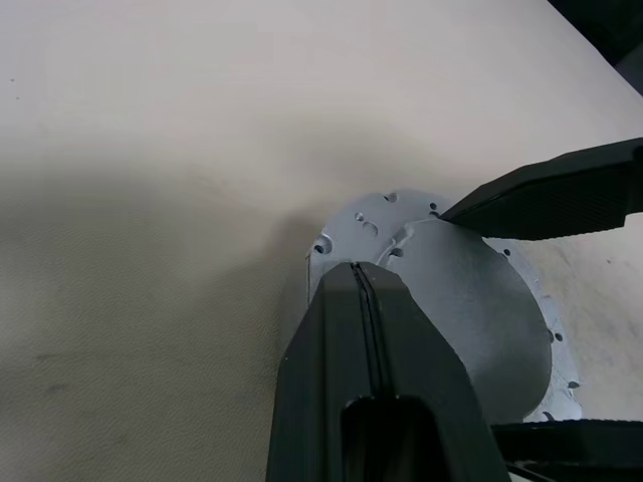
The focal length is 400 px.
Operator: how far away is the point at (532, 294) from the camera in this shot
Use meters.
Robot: 0.129 m
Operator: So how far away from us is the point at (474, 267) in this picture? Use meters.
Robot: 0.126 m
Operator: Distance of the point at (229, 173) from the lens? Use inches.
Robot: 6.0 in
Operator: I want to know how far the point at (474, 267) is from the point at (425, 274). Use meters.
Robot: 0.019 m
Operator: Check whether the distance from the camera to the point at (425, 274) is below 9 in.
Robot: yes
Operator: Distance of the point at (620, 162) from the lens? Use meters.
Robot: 0.103 m
